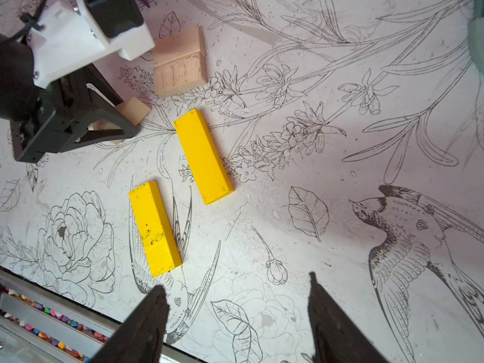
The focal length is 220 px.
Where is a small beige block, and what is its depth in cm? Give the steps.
Pixel: (178, 52)
Opposite edges: (170, 36), (187, 89)
Size in the image = sqrt((187 - 170)^2 + (89 - 36)^2) = 56 px
Physical size ≈ 6.3 cm
Depth = focal length * physical size / size in the image = 220 * 6.3 / 56 = 24.8 cm
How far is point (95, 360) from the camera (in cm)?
6.1
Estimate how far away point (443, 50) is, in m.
0.185
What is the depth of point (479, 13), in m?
0.176
